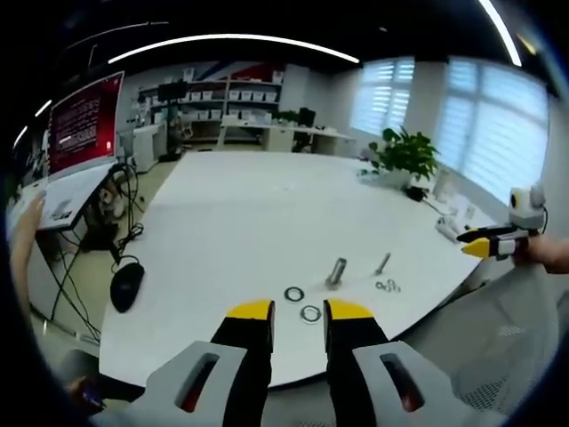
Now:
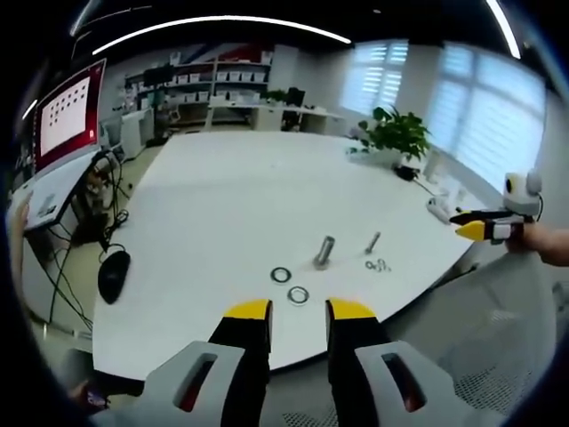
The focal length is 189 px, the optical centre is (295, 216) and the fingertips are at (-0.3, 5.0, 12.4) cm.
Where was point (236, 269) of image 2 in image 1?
[249, 287]
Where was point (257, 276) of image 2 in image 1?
[269, 292]
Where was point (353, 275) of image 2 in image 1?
[364, 295]
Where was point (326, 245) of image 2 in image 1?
[338, 266]
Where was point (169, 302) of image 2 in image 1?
[181, 314]
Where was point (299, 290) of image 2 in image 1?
[312, 309]
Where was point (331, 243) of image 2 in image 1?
[343, 264]
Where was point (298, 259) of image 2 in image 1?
[311, 279]
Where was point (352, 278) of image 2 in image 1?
[363, 298]
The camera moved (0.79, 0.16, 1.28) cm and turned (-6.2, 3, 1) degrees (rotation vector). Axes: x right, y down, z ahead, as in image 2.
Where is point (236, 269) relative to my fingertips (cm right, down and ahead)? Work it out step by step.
Match in image 1: (249, 287)
Lens distortion: small
Without the rotation = (249, 287) rotated by (6.2, -3, -1) degrees = (241, 266)
Disparity in x = 241 − 236 = 5 px, too small to triangulate
Depth by eye ≈ 30.9 cm
Right of the camera ≈ -10.4 cm
Down from the camera ≈ 9.3 cm
Offset = (right, down, depth) − fingertips = (-10.4, 9.3, 30.9) − (-0.3, 5.0, 12.4) = (-10.1, 4.3, 18.5) cm
Would the fingertips close on that exact spot? no
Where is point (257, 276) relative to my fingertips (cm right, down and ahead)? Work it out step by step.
Match in image 1: (269, 292)
Lens distortion: small
Without the rotation = (269, 292) rotated by (6.2, -3, -1) degrees = (261, 270)
Disparity in y = 270 − 276 = -6 px, too small to triangulate
Depth by eye ≈ 30.8 cm
Right of the camera ≈ -6.6 cm
Down from the camera ≈ 10.2 cm
Offset = (right, down, depth) − fingertips = (-6.6, 10.2, 30.8) − (-0.3, 5.0, 12.4) = (-6.3, 5.2, 18.4) cm
Would the fingertips close on that exact spot? no
